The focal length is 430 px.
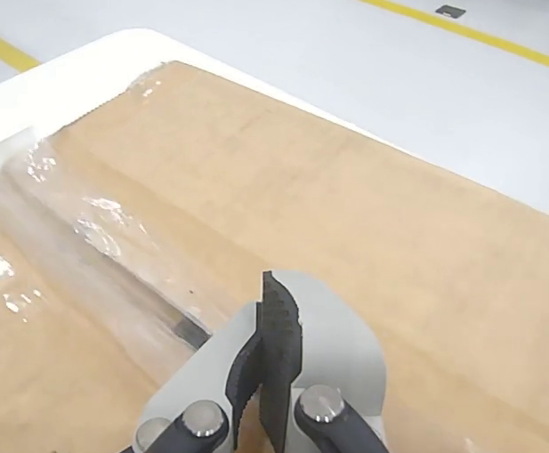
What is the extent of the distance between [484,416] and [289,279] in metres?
0.07

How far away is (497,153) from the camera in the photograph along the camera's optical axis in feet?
4.79

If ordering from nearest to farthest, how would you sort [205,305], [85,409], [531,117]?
[85,409] → [205,305] → [531,117]

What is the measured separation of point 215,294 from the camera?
0.466 feet

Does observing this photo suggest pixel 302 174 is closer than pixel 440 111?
Yes

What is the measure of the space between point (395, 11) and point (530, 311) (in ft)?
7.71

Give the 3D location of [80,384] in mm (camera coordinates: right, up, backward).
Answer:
(-59, -47, -119)

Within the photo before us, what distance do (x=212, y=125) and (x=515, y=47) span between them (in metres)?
2.16

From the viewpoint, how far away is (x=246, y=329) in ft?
0.37

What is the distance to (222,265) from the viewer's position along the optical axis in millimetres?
150

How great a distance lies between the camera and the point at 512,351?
4.79 inches

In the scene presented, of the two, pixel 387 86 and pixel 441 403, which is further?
pixel 387 86

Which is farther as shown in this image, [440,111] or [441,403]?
[440,111]

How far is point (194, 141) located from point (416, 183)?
0.10 metres

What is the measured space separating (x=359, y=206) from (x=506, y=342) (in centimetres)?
7.3

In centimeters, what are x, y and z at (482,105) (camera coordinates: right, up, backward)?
(74.5, 43.3, -165.2)

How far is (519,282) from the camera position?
141mm

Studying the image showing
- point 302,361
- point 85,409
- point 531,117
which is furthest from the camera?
point 531,117

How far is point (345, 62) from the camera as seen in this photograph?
1.87m

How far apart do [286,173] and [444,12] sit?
2.36 meters

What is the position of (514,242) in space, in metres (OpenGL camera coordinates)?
(0.085, -0.006, -0.155)

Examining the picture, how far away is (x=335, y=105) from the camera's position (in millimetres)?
1656

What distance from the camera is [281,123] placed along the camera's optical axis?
0.691 ft
